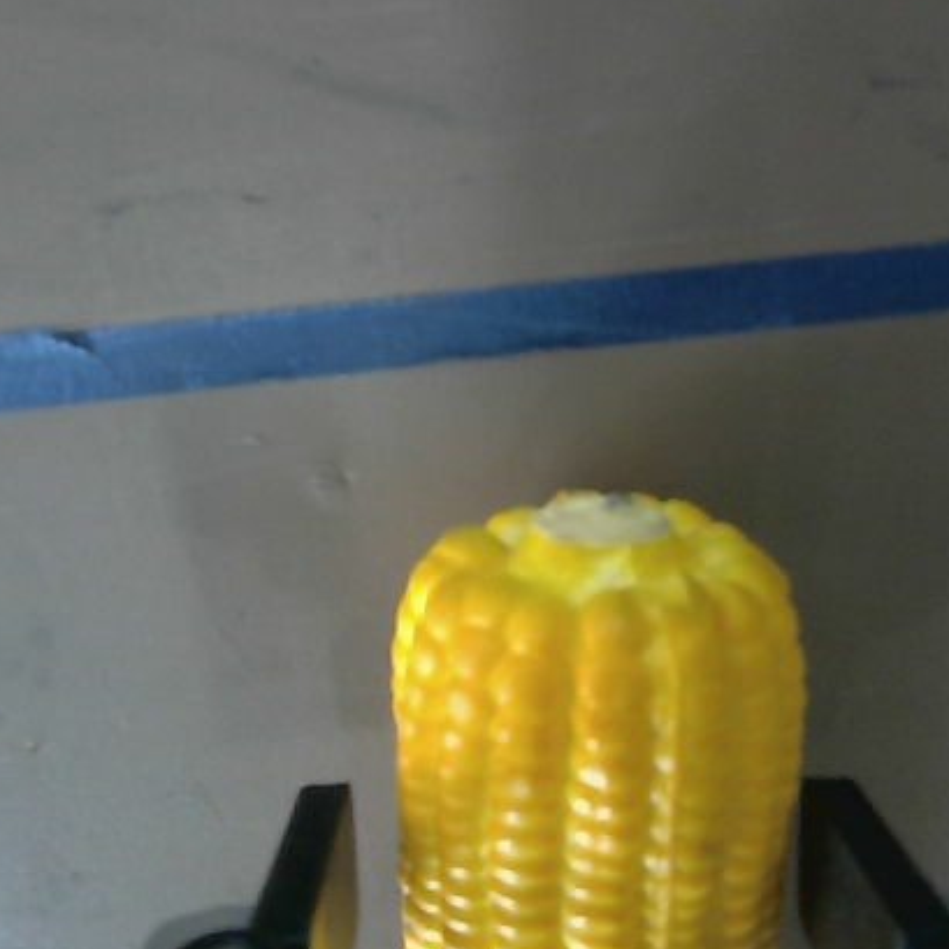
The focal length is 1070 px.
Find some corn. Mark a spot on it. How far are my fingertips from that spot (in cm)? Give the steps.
Where the fingertips would meet: pixel (571, 834), depth ≈ 16.0 cm
Corn: pixel (599, 660), depth ≈ 11.8 cm
Ahead = object depth − fingertip depth = 11.8 − 16.0 = -4.2 cm
Right of the fingertips ≈ 0.0 cm
Down from the fingertips ≈ -3.5 cm
Total distance = √(ahead² + right² + down²) = √((-4.2)² + 0.0² + (-3.5)²) = 5.5 cm
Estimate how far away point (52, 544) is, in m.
0.157
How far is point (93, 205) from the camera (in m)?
0.142
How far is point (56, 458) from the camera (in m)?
0.153
